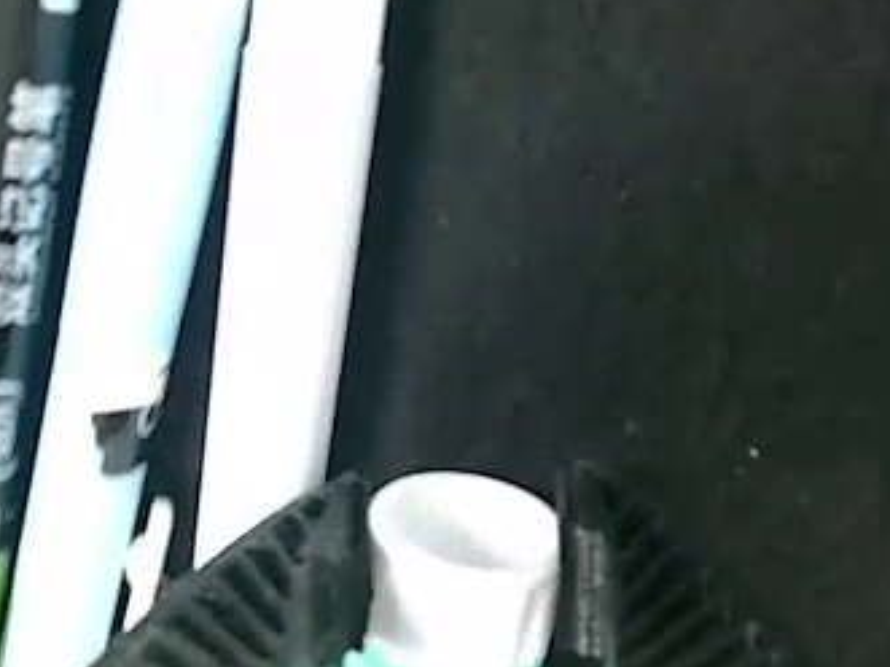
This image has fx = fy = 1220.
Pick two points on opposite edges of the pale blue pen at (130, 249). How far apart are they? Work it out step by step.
Physical size ≈ 1.1 cm
Edges: (74, 239), (193, 261)
Size in pixels = √((193 − 74)² + (261 − 239)²) = 121 px
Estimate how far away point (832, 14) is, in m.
0.113
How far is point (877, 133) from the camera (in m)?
0.116
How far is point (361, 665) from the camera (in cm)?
12.2
